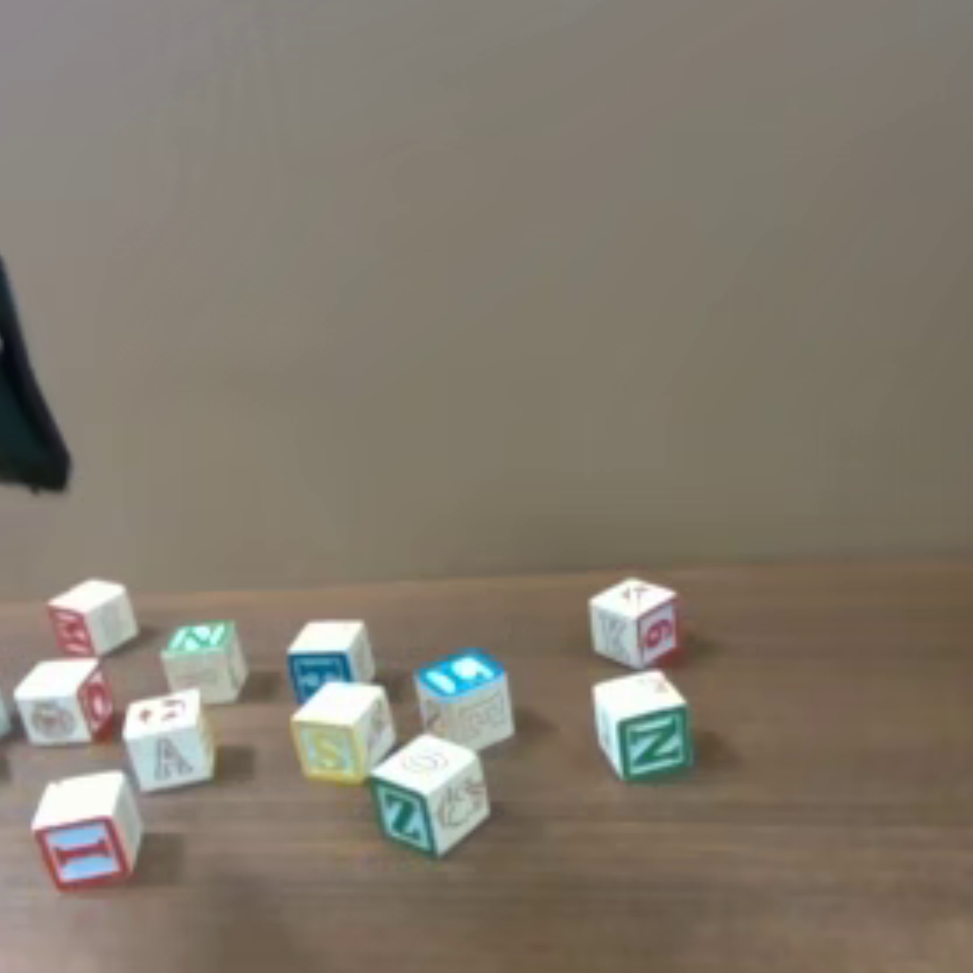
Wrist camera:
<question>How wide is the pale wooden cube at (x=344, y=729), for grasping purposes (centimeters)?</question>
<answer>4 cm</answer>
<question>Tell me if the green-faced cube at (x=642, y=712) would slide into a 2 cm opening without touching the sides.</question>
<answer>nope</answer>
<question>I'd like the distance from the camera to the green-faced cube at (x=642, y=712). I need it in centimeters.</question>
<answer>44 cm</answer>
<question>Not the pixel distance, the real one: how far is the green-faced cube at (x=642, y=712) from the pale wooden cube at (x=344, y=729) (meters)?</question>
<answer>0.12 m</answer>
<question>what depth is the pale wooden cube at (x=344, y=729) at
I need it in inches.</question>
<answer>18 in</answer>
